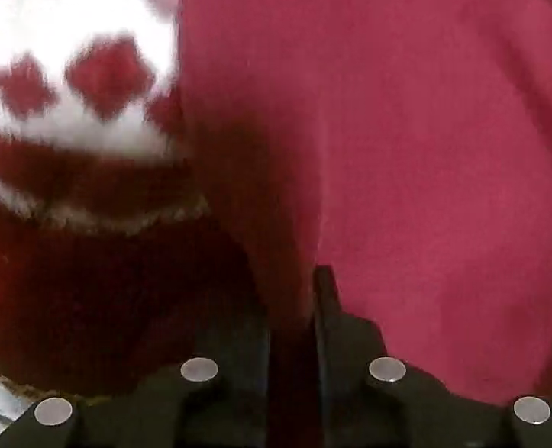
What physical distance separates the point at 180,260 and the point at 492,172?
0.134m

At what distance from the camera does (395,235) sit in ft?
0.530

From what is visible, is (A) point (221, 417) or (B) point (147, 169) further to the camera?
(B) point (147, 169)

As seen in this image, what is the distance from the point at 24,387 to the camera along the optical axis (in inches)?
4.28

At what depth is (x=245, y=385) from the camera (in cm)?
8.2

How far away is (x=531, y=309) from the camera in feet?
0.597

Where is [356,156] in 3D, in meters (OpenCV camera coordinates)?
(0.029, -0.024, 0.164)

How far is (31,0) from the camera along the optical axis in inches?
5.68

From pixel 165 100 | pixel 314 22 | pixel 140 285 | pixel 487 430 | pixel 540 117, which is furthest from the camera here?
pixel 540 117

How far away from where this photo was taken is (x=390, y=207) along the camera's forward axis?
16.3 cm

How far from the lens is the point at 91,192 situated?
5.34 inches

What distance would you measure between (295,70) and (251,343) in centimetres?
10.5

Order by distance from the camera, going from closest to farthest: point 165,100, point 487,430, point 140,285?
point 487,430 → point 140,285 → point 165,100

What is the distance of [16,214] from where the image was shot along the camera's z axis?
123 millimetres

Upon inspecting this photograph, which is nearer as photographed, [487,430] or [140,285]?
[487,430]

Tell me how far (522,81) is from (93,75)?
0.673ft

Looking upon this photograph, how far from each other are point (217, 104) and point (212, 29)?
0.111ft

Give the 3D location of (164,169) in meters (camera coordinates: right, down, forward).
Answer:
(-0.036, -0.017, 0.147)

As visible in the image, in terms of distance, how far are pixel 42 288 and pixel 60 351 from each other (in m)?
0.018

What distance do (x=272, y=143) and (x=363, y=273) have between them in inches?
2.04

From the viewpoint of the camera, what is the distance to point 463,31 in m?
0.213

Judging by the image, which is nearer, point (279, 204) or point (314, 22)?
point (279, 204)

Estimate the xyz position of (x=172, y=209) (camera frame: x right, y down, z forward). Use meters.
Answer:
(-0.032, -0.004, 0.144)
